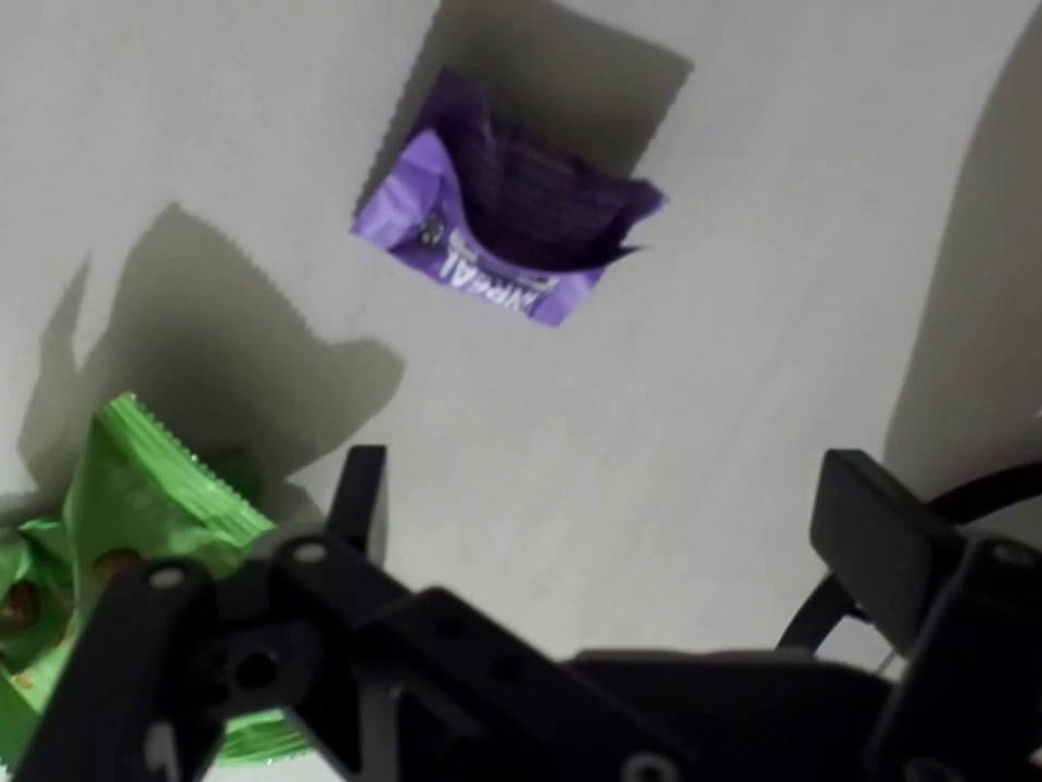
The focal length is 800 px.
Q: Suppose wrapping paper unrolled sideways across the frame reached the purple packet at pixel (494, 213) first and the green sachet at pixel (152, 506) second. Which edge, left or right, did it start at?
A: right
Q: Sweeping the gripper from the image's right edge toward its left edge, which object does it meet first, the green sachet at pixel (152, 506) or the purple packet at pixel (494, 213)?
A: the purple packet
